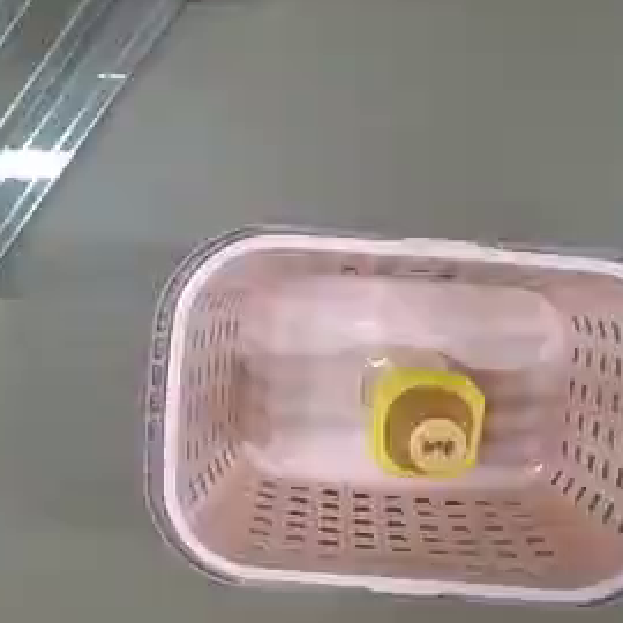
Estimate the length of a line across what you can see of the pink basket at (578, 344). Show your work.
Actual size ≈ 19.9 cm
Edge pixels: (413, 594), (434, 240)
Size in pixels = sqrt((434 - 413)^2 + (594 - 240)^2) = 355 px
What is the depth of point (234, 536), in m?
0.536
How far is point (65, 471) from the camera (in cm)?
67.2
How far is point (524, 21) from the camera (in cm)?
62.6
